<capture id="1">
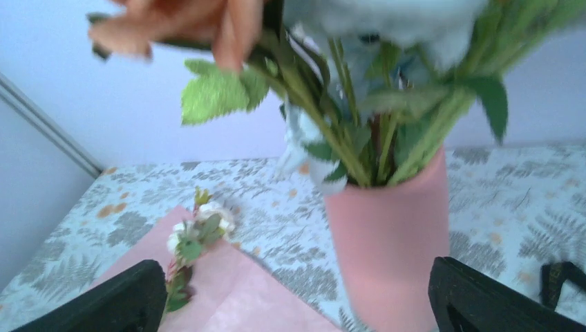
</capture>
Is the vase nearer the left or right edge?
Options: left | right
right
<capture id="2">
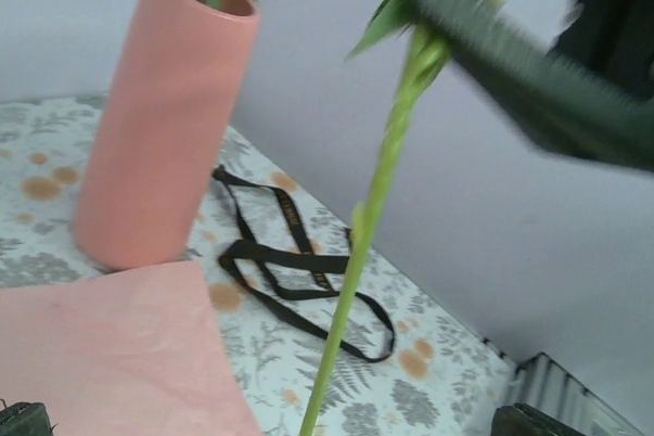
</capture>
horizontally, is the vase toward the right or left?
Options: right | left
left
